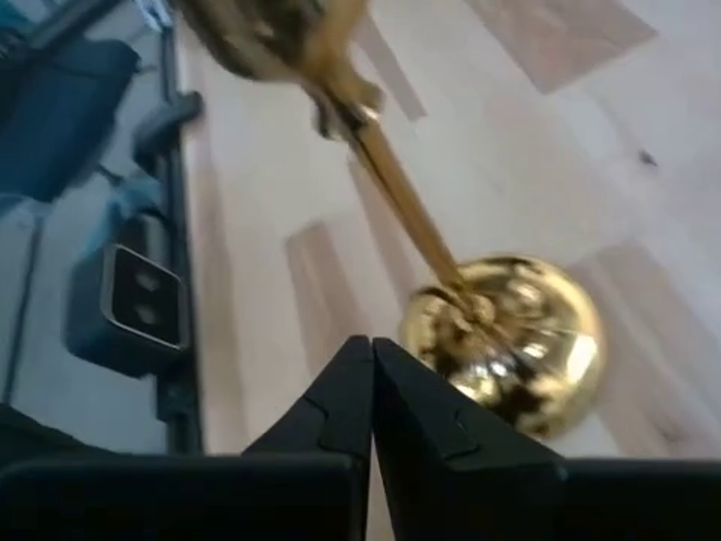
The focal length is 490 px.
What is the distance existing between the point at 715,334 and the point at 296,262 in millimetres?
157

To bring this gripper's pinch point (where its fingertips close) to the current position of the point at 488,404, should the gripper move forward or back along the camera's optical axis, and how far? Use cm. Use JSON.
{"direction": "forward", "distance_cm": 4.4}

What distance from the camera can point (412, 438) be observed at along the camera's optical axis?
70mm

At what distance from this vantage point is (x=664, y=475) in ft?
0.120

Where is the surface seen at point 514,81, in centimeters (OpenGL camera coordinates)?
(6.7, 8.2, -22.0)

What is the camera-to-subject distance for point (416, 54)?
256 millimetres

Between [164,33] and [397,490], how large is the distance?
0.456 meters

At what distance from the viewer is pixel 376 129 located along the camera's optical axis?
8.1 cm

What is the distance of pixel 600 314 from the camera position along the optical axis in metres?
0.158

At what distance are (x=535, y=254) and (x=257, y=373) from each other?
0.122m

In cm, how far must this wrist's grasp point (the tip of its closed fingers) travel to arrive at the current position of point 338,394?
3.6

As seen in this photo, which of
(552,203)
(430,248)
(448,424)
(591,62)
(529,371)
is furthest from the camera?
(591,62)

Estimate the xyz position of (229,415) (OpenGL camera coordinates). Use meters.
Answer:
(-0.057, -0.062, -0.206)

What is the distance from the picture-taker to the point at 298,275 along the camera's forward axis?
0.737 feet

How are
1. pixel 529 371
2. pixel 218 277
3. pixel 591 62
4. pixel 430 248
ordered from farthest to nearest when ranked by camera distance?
pixel 218 277 > pixel 591 62 > pixel 529 371 > pixel 430 248

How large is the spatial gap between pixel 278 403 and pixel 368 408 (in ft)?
0.445

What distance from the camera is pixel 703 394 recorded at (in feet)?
0.450

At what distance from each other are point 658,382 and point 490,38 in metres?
0.172

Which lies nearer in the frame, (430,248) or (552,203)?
(430,248)

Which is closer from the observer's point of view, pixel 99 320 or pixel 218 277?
pixel 99 320

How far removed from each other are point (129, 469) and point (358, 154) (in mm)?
66

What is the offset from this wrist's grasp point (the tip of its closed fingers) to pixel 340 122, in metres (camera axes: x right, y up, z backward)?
(-0.006, 0.043, 0.032)

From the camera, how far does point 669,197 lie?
0.168m

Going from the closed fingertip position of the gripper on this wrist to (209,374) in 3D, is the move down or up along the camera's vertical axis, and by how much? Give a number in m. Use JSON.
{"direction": "down", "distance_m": 0.029}

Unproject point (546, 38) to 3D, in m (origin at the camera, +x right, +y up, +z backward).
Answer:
(0.082, 0.103, -0.222)

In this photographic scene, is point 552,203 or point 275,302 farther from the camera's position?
point 275,302

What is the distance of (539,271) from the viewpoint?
0.164m
